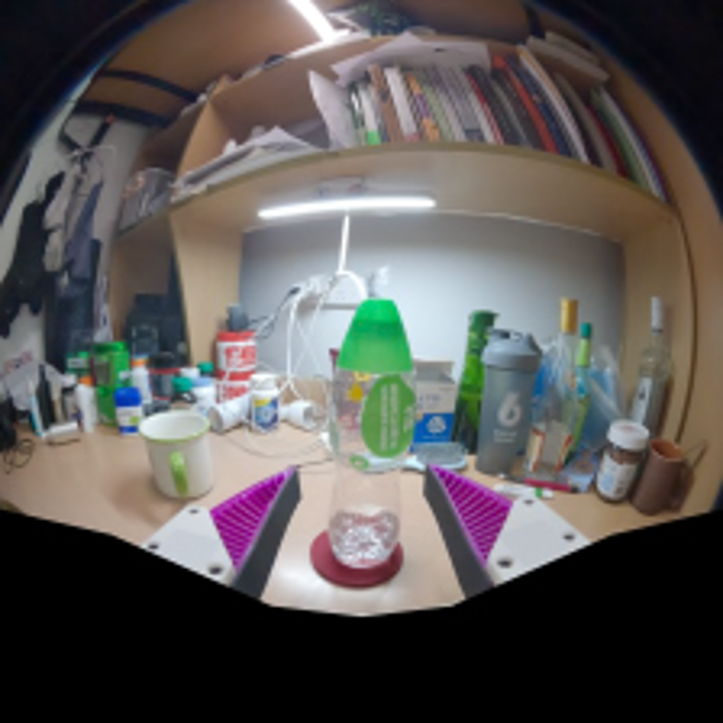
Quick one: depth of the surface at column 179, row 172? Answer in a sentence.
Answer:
It's about 404 mm away.
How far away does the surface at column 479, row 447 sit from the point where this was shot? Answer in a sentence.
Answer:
That's 402 mm.
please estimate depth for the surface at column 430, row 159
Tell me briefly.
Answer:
About 296 mm.
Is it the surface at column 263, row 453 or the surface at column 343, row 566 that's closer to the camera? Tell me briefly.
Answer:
The surface at column 343, row 566.
